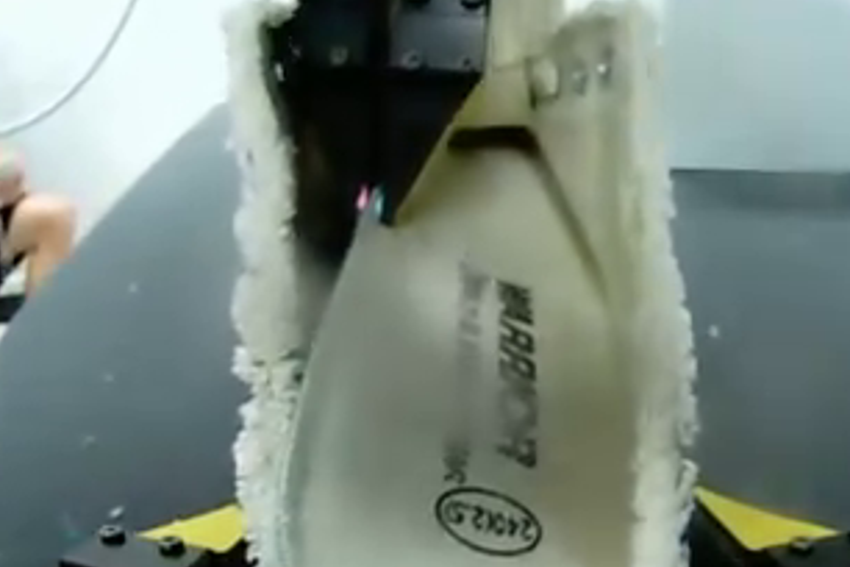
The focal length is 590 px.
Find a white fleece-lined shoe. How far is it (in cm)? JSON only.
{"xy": [470, 476], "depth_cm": 10.1}
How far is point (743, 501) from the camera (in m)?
0.137
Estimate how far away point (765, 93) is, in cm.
37.2
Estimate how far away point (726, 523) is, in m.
0.091
